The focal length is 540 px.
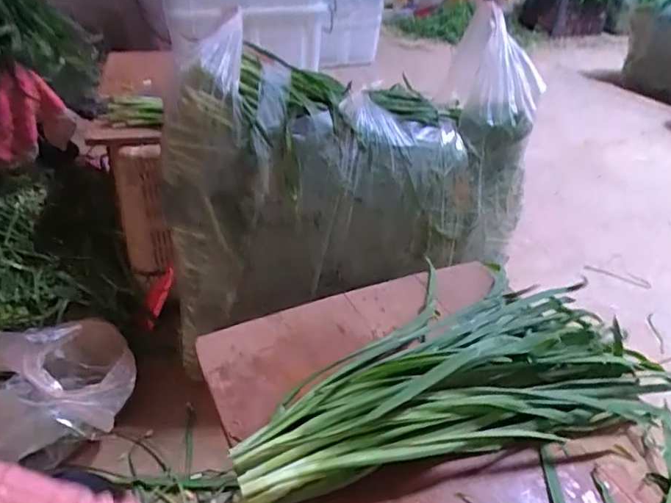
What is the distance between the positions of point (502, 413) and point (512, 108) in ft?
1.614

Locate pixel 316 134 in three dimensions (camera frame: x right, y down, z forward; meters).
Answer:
(-0.028, -0.169, 0.785)

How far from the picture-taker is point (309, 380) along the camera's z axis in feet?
1.825

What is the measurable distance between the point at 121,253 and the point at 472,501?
950mm

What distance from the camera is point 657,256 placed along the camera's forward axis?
1501mm

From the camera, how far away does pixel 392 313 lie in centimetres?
70.6

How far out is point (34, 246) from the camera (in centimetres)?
112.4

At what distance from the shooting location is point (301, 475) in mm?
450

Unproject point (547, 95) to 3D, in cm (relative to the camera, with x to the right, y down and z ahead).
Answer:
(100.7, -74.1, 259.2)

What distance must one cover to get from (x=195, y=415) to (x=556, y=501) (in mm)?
694

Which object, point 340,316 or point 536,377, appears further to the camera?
point 340,316

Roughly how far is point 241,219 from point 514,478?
514 mm

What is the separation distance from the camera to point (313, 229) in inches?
31.19

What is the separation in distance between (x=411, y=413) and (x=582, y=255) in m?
1.134

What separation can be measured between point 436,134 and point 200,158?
0.364 m

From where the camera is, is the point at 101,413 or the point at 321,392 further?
the point at 101,413

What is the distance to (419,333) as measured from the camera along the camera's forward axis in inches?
24.64

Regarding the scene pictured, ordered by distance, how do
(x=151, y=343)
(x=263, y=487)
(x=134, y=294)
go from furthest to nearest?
(x=134, y=294) > (x=151, y=343) > (x=263, y=487)

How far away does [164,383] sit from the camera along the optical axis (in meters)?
1.040

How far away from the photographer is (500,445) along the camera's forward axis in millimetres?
530

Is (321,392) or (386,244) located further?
(386,244)

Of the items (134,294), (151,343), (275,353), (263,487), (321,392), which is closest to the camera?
(263,487)

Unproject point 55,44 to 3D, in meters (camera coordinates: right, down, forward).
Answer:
(-0.552, -0.409, 1.072)
